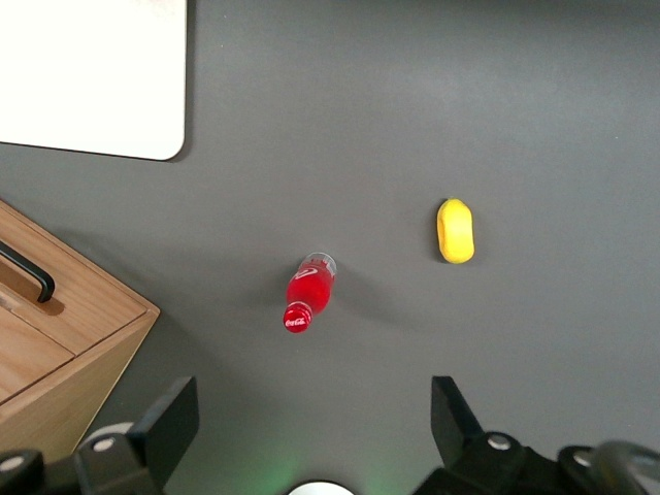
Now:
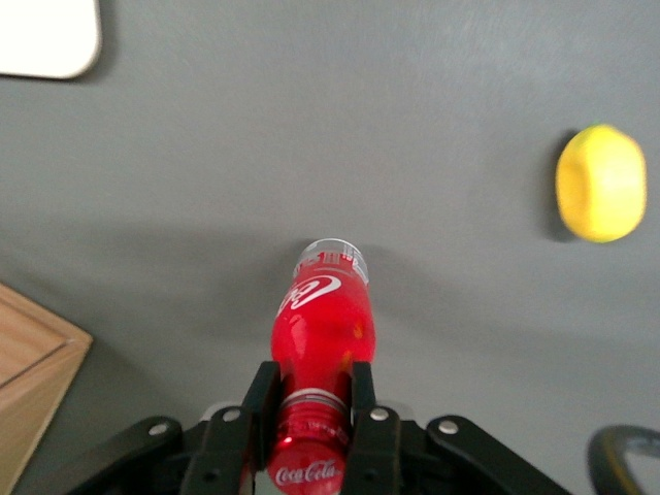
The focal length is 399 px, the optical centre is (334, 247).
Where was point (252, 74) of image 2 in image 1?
[266, 162]
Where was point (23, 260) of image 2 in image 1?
[124, 260]
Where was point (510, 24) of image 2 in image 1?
[408, 141]
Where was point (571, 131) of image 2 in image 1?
[445, 200]
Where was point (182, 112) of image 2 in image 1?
[225, 180]
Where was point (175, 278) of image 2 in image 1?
[214, 275]
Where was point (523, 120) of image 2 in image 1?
[417, 192]
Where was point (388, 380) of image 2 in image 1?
[340, 344]
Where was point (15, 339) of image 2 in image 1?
[122, 305]
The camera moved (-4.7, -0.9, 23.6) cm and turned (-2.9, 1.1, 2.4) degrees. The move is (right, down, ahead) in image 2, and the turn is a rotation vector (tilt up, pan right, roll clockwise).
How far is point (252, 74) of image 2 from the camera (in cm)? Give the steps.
Same point in image 1: (266, 162)
Lens distortion: small
With the camera's turn undone = (266, 162) rotated by (2.9, -1.1, -2.4) degrees = (253, 143)
Shift in y = 143 - 74 = 69 px
Pixels from centre = 143 - 247 = -104 px
Depth = (focal length * move down - pixels from centre * move ahead) / shift = (399 * (-0.9) - (-104) * 23.6) / 69 = (-359.1 - (-2454.4)) / 69 = 2095.3 / 69 = 30.4 cm
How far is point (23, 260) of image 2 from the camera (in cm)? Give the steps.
Same point in image 1: (124, 260)
Lens distortion: small
With the camera's turn undone = (124, 260) rotated by (2.9, -1.1, -2.4) degrees = (115, 249)
Shift in x = 115 - 23 = 92 px
Pixels from centre = 115 - 334 = -219 px
Depth = (focal length * move right - pixels from centre * move ahead) / shift = (399 * (-4.7) - (-219) * 23.6) / 92 = (-1875.3 - (-5168.4)) / 92 = 3293.1 / 92 = 35.8 cm
